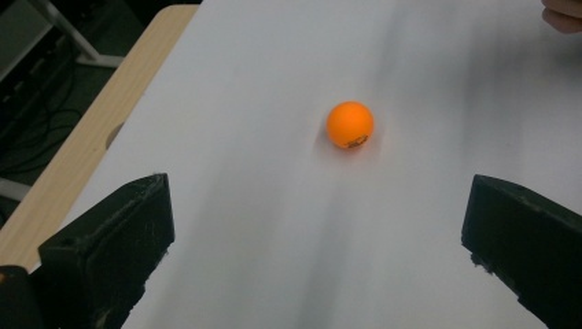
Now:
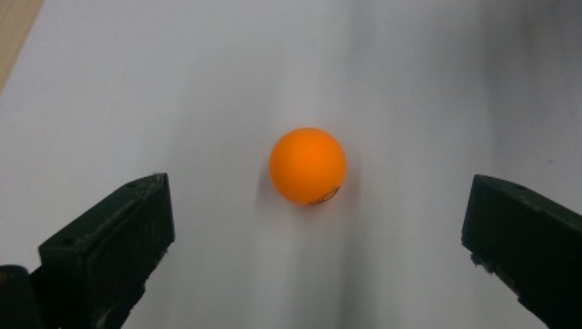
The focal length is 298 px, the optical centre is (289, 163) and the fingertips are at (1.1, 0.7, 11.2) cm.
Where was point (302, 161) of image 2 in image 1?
[345, 119]
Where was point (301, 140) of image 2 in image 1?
[346, 106]
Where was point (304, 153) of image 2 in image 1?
[348, 112]
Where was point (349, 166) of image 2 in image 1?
[375, 125]
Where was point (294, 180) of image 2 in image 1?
[339, 131]
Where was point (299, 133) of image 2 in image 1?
[346, 104]
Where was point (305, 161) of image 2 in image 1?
[346, 119]
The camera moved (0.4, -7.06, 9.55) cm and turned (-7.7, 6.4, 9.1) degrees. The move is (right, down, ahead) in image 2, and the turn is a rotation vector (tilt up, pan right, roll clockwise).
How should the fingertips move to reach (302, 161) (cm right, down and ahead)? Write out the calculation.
Same point in image 1: (345, 119)
Lens distortion: small
With the camera's turn undone = (345, 119) rotated by (7.7, -6.4, -9.1) degrees = (301, 72)
Disparity in y = 72 - 161 = -89 px
Pixels from centre = 72 - 163 = -91 px
Depth = (focal length * move down - pixels from centre * move ahead) / disparity = (298 * (-7.06) - (-91) * 9.55) / (-89) = (-2103.88 - (-869.05)) / (-89) = -1234.83 / (-89) = 13.9 cm
Right of the camera = (x - centre x) * depth / focal length = (302 - 289) * 13.9 / 298 = 0.6 cm
Down from the camera = (y - centre y) * depth / focal length = (161 - 163) * 13.9 / 298 = -0.1 cm
Offset = (right, down, depth) - fingertips = (0.6, -0.1, 13.9) - (1.1, 0.7, 11.2) = (-0.5, -0.8, 2.7) cm
Would the fingertips close on that exact spot? no
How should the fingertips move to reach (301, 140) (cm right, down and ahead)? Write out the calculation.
Same point in image 1: (346, 106)
Lens distortion: small
With the camera's turn undone = (346, 106) rotated by (7.7, -6.4, -9.1) degrees = (301, 58)
Disparity in y = 58 - 140 = -82 px
Pixels from centre = 58 - 163 = -105 px
Depth = (focal length * move down - pixels from centre * move ahead) / disparity = (298 * (-7.06) - (-105) * 9.55) / (-82) = (-2103.88 - (-1002.75)) / (-82) = -1101.13 / (-82) = 13.4 cm
Right of the camera = (x - centre x) * depth / focal length = (301 - 289) * 13.4 / 298 = 0.5 cm
Down from the camera = (y - centre y) * depth / focal length = (140 - 163) * 13.4 / 298 = -1.0 cm
Offset = (right, down, depth) - fingertips = (0.5, -1.0, 13.4) - (1.1, 0.7, 11.2) = (-0.6, -1.7, 2.2) cm
Would the fingertips close on that exact spot? no
